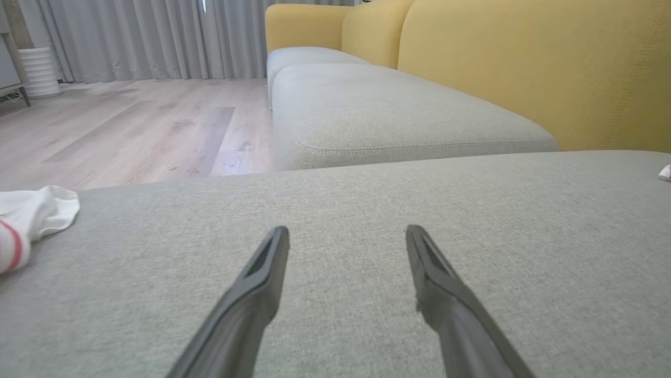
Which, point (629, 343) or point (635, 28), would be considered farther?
point (635, 28)

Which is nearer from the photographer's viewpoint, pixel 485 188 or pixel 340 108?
pixel 485 188

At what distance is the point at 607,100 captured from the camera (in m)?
0.553

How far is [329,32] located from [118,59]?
2183 mm

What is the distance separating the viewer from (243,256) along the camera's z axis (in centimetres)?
17.8

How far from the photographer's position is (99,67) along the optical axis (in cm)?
305.2

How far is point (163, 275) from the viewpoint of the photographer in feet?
0.537

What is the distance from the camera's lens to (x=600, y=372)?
0.111 metres

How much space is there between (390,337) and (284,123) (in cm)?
60.8

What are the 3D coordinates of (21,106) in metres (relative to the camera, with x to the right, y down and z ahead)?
(-2.270, -0.597, 2.166)

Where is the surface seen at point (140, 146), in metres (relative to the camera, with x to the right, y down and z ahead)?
(-0.932, -0.204, 1.462)

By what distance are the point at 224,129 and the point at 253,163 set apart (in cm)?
53.0

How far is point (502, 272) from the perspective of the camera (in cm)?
16.3

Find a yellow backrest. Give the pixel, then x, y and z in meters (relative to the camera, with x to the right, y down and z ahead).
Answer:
(567, 57), at (0.490, -0.280, 0.620)

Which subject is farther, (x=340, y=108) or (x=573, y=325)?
(x=340, y=108)

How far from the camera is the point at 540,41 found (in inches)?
27.09

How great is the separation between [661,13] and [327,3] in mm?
3257

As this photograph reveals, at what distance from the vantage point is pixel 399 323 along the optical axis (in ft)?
0.441
